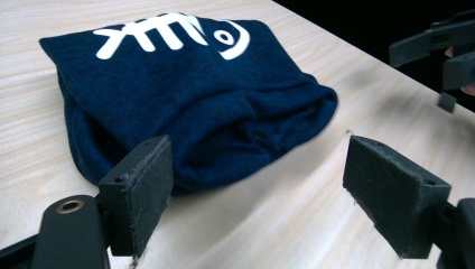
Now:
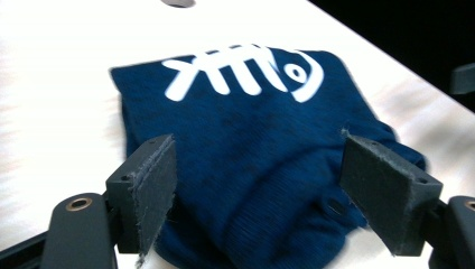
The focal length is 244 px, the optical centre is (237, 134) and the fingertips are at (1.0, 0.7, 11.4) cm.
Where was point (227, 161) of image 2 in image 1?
[151, 98]
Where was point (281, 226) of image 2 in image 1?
[194, 135]
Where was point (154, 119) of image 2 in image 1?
[83, 74]
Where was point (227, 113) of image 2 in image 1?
[154, 66]
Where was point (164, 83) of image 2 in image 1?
[94, 46]
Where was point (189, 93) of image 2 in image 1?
[117, 52]
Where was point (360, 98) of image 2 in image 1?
[284, 54]
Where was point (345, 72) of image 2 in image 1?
[270, 34]
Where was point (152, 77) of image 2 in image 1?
[83, 43]
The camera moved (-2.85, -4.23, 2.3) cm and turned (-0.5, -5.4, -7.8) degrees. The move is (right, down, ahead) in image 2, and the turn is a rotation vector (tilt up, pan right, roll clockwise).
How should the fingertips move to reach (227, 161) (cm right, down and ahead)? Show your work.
Same point in image 1: (151, 98)
Lens distortion: small
Without the rotation = (151, 98) rotated by (0.5, 5.4, 7.8) degrees = (182, 87)
Disparity in y = 87 - 161 = -74 px
Pixels from centre = 87 - 134 = -47 px
Depth = (focal length * move down - pixels from centre * move ahead) / disparity = (244 * (-4.23) - (-47) * 2.3) / (-74) = (-1032.12 - (-108.1)) / (-74) = -924.02 / (-74) = 12.5 cm
Right of the camera = (x - centre x) * depth / focal length = (227 - 237) * 12.5 / 244 = -0.5 cm
Down from the camera = (y - centre y) * depth / focal length = (161 - 134) * 12.5 / 244 = 1.4 cm
From the fingertips = (right, down, depth) - fingertips = (-0.5, 1.4, 12.5) - (1.0, 0.7, 11.4) = (-1.5, 0.7, 1.1) cm
Is that point where the fingertips would close? maybe
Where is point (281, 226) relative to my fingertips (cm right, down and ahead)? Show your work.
Same point in image 1: (194, 135)
Lens distortion: small
Without the rotation = (194, 135) rotated by (0.5, 5.4, 7.8) degrees = (218, 129)
Disparity in y = 129 - 226 = -97 px
Pixels from centre = 129 - 134 = -5 px
Depth = (focal length * move down - pixels from centre * move ahead) / disparity = (244 * (-4.23) - (-5) * 2.3) / (-97) = (-1032.12 - (-11.5)) / (-97) = -1020.62 / (-97) = 10.5 cm
Right of the camera = (x - centre x) * depth / focal length = (281 - 237) * 10.5 / 244 = 1.9 cm
Down from the camera = (y - centre y) * depth / focal length = (226 - 134) * 10.5 / 244 = 4.0 cm
From the fingertips = (right, down, depth) - fingertips = (1.9, 4.0, 10.5) - (1.0, 0.7, 11.4) = (0.9, 3.3, -0.9) cm
Is that point where the fingertips would close? no
